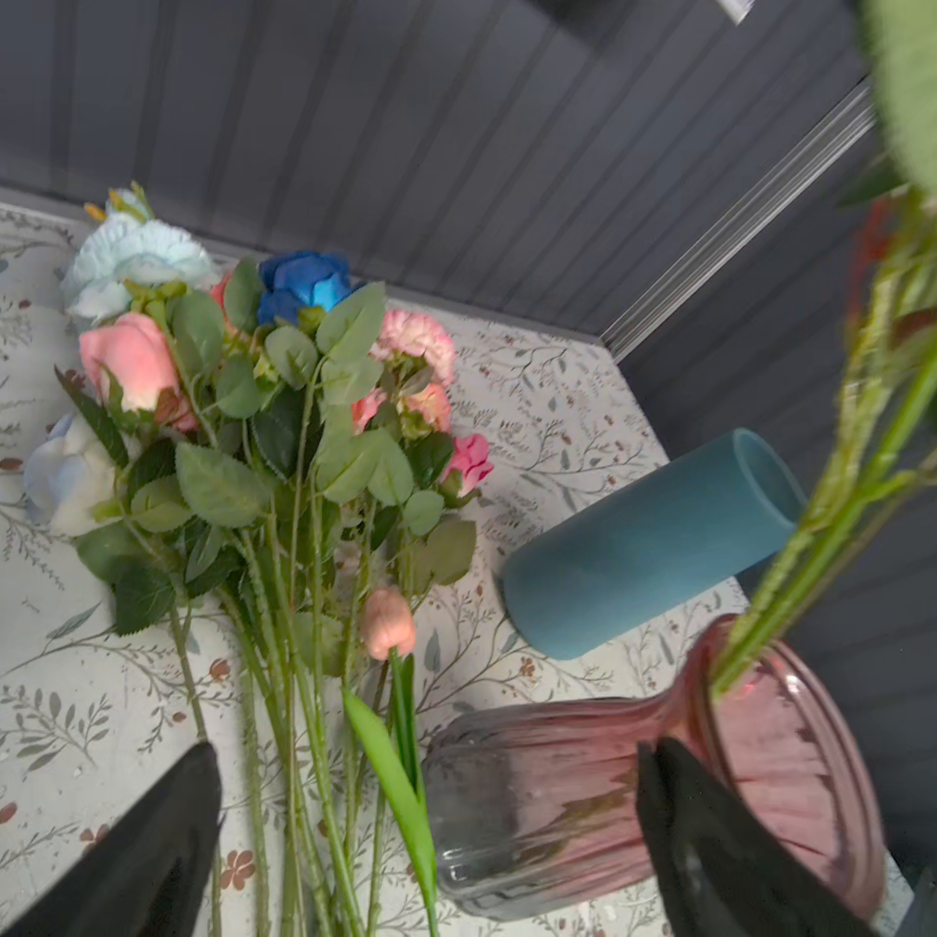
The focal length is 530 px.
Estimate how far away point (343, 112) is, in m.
0.450
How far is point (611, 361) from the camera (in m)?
0.817
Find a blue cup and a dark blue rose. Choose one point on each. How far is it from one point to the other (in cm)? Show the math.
Blue cup: pixel (684, 529), depth ≈ 32.7 cm
Dark blue rose: pixel (304, 278), depth ≈ 31.3 cm
Offset in the image plane ≈ 27.3 cm
Depth offset = 32.7 − 31.3 = 1.4 cm
Straight-line distance = √(offset in the image plane² + depth offset²) = √(27.3² + 1.4²) = 27.3 cm
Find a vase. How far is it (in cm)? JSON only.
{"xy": [538, 841], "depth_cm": 24.9}
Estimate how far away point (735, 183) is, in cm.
67.6
